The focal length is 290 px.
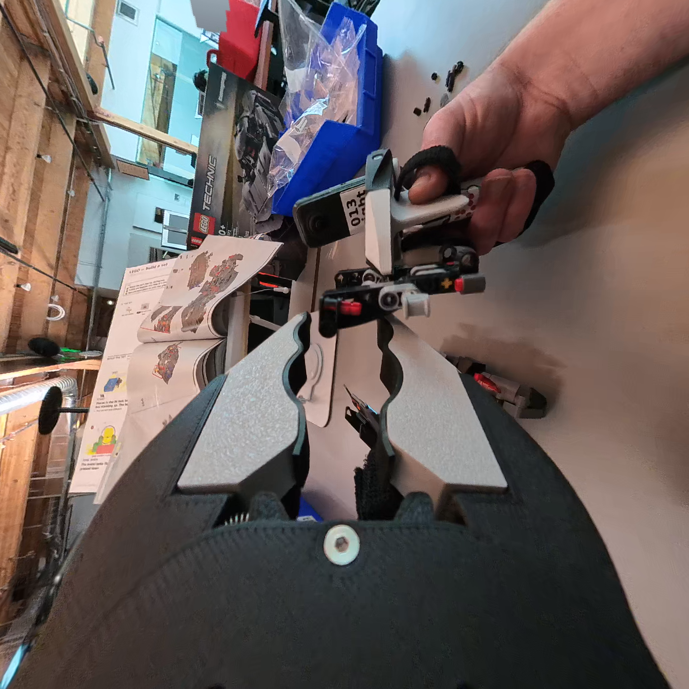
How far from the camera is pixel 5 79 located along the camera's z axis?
391.9cm

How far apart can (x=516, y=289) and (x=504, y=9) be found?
0.977 ft

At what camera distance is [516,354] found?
24.5 centimetres

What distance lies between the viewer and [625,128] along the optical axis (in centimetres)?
19.8

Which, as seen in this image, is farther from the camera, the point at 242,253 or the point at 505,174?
the point at 242,253

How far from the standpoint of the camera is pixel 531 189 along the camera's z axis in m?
0.19

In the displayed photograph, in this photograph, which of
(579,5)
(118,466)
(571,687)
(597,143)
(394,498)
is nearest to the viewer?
(571,687)

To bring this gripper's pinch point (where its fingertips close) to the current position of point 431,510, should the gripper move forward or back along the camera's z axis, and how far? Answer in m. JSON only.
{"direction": "back", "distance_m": 0.094}

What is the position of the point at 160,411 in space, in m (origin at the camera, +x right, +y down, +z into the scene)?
(-0.283, 0.104, 0.445)

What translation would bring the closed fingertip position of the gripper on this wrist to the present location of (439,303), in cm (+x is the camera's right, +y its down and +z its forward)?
(10.7, -3.1, 17.3)

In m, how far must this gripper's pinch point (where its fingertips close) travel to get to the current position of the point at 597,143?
0.23

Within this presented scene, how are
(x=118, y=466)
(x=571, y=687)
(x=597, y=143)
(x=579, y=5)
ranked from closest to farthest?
(x=571, y=687)
(x=579, y=5)
(x=597, y=143)
(x=118, y=466)

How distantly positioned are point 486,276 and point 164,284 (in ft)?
1.90

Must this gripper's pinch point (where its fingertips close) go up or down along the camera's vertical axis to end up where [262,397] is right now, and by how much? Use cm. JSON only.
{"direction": "down", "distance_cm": 3.1}

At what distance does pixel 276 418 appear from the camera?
0.254 feet

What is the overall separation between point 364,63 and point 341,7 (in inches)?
3.86

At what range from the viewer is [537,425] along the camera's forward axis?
0.735 feet

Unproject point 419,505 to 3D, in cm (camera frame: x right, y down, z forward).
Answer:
(1.5, 3.2, 5.8)

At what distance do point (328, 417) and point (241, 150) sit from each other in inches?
24.07

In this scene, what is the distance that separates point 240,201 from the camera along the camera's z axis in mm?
641

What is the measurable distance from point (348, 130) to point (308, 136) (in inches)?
2.70

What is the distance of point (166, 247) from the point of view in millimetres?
1362

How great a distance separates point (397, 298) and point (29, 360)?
6526mm

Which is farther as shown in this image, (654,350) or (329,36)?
(329,36)

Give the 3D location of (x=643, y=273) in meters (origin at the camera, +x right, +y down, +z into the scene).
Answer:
(0.188, -0.044, 0.182)

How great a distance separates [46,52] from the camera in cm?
436.1
